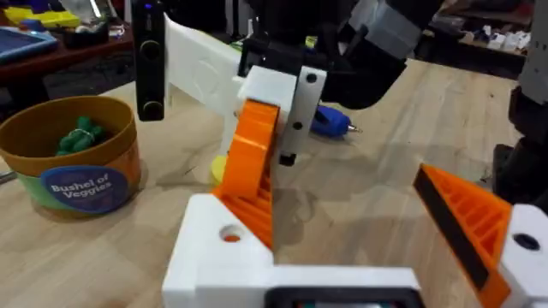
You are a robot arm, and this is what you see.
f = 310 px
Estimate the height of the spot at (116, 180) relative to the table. Its height is 1.8 in.
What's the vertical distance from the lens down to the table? The camera is at 11.2 in.
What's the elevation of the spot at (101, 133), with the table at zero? It's 2.3 in up.
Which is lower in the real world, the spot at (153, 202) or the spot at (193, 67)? The spot at (153, 202) is lower.
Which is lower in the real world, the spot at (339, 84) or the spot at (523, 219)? The spot at (339, 84) is lower.
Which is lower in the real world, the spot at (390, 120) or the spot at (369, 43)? It's the spot at (390, 120).
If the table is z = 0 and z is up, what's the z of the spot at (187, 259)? It's 8.6 in up.
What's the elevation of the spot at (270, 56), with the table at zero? It's 8.3 in up.
